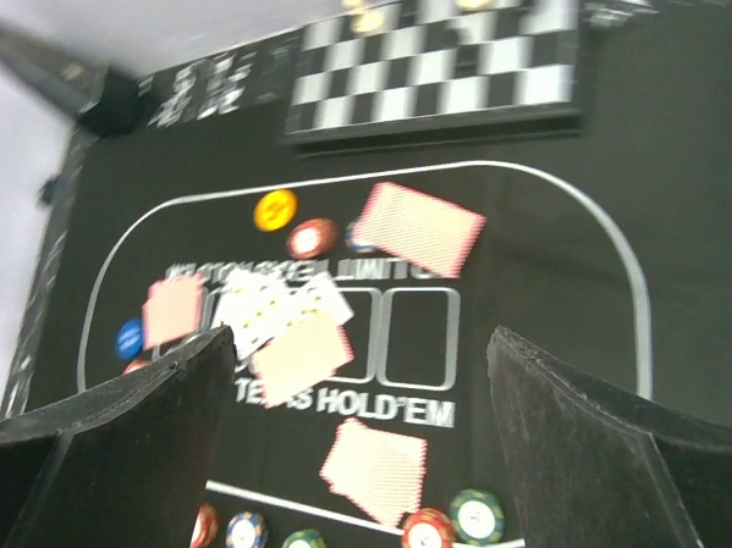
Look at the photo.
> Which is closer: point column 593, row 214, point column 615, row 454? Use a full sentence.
Of point column 593, row 214 and point column 615, row 454, the one in front from the camera's view is point column 615, row 454.
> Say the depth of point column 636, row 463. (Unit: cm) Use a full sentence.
Seen from the camera, point column 636, row 463 lies at a depth of 6.8cm.
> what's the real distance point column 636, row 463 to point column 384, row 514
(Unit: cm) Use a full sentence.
Going straight from point column 636, row 463 to point column 384, row 514 covers 40.5cm.
